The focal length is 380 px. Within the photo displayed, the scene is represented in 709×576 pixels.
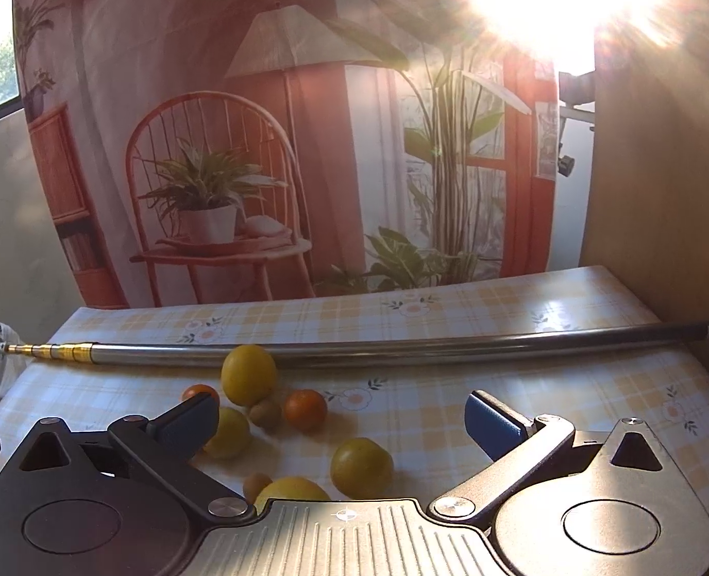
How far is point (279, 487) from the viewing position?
225 mm

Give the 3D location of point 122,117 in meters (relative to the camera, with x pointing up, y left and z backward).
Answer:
(0.379, 0.499, -0.668)

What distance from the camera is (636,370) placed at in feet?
1.070

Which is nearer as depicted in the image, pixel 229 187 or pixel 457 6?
pixel 457 6

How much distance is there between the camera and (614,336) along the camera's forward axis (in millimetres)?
348

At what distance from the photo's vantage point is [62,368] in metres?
0.426

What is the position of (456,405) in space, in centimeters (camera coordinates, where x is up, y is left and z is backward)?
(-10.7, -9.4, -33.4)

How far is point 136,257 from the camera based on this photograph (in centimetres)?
85.3

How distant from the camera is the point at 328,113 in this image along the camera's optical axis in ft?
2.133

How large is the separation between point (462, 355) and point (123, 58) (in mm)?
845

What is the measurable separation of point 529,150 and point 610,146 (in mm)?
192

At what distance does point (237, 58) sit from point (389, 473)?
2.307ft

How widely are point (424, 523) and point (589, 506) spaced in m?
0.032

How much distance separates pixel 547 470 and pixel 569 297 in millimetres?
470

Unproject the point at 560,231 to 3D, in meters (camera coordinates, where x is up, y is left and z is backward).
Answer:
(0.119, -0.420, -0.698)

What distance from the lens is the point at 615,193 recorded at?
0.474m

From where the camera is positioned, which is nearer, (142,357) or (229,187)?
(142,357)

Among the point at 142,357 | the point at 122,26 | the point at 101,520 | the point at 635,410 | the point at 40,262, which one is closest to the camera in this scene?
the point at 101,520

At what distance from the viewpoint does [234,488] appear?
0.907 ft

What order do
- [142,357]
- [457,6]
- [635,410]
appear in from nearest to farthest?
[635,410] < [142,357] < [457,6]

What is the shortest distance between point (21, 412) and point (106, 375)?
0.494ft

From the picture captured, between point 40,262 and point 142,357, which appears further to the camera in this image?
point 40,262

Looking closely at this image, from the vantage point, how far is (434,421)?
322 mm
